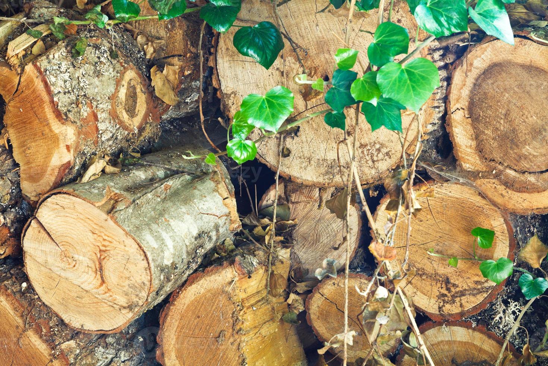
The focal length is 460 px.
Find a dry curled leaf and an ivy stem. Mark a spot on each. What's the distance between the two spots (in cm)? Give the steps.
Dry curled leaf: at (163, 86), depth: about 55.9 cm
Ivy stem: at (270, 133), depth: about 47.9 cm
Offset across the image: about 14.7 cm
Depth offset = 55.9 - 47.9 = 8.0 cm
Straight-line distance = sqrt(offset across the image^2 + depth offset^2) = sqrt(14.7^2 + 8.0^2) = 16.7 cm
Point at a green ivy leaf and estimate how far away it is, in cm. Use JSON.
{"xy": [409, 81], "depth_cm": 39.3}
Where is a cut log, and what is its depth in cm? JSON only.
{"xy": [126, 237], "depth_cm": 45.9}
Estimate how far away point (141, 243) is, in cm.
46.0
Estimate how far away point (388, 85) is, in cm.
39.5
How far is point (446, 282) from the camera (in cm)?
60.1
